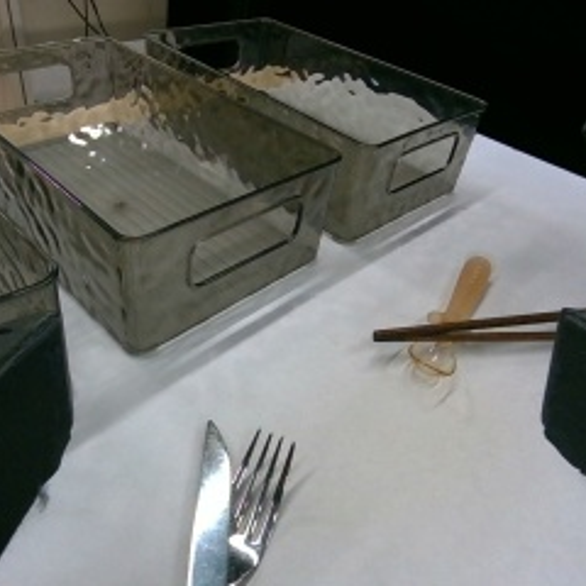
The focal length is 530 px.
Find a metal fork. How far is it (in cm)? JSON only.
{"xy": [252, 501], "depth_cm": 22.5}
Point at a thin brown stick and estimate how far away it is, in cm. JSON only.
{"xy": [394, 335], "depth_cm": 29.8}
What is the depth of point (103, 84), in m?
0.460
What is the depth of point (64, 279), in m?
0.304
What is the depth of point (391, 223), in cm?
40.9
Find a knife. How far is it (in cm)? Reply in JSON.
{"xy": [211, 533], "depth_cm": 21.1}
